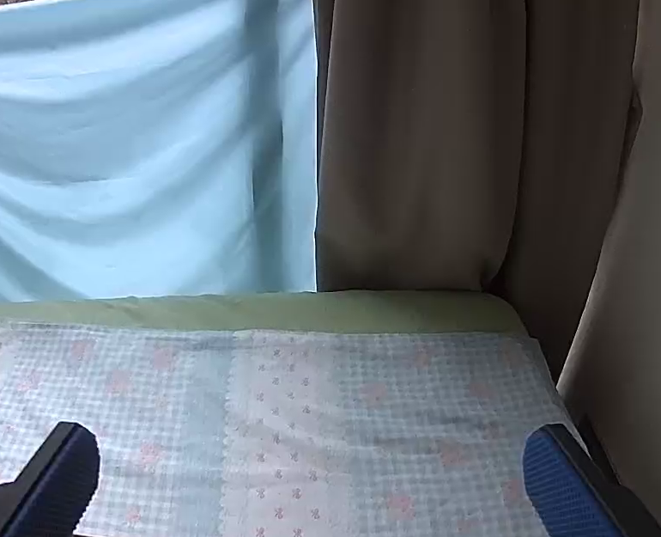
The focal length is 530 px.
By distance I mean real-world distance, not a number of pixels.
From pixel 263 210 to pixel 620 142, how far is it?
2.532ft

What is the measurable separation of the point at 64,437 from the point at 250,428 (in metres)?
0.688

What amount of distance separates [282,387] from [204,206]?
0.521 m

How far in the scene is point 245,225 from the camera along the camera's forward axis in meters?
1.209

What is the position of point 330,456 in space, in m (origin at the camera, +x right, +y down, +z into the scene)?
(0.001, 0.266, 0.715)

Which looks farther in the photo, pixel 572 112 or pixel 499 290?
pixel 499 290

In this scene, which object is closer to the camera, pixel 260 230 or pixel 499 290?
pixel 499 290

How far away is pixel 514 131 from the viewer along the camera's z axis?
866 millimetres

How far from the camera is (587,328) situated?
1.000 meters

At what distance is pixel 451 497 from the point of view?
0.652m

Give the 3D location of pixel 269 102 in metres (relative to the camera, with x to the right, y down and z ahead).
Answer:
(-0.124, -0.346, 1.058)

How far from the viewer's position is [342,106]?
853 mm

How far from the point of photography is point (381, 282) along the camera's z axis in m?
1.060

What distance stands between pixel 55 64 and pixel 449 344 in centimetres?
97.7

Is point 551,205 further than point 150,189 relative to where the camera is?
No

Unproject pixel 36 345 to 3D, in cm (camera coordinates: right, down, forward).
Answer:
(-55.6, 14.4, 88.2)

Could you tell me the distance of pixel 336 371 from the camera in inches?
33.56

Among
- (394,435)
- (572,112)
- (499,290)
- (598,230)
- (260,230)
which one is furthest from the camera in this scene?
(260,230)

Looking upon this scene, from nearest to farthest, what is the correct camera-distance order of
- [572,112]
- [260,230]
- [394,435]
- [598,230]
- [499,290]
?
[394,435]
[572,112]
[598,230]
[499,290]
[260,230]

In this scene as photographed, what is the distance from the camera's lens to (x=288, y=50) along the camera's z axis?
39.38 inches

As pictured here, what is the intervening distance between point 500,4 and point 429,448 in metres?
0.693

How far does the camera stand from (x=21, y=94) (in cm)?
97.7

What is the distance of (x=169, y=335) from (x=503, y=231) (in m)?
0.649
